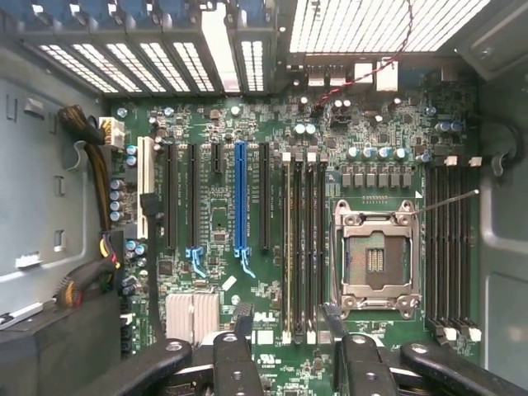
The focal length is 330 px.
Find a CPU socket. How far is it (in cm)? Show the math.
Pixel: (374, 255)
Edge pixels: (377, 211), (377, 309)
Apparent span = 309 - 211 = 98 px
Actual span: about 8.5 cm
Distance = focal length * actual span / apparent span = 330 * 8.5 / 98 = 28.6 cm
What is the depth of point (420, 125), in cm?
28.4
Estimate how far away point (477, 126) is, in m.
0.284
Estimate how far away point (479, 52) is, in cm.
22.0
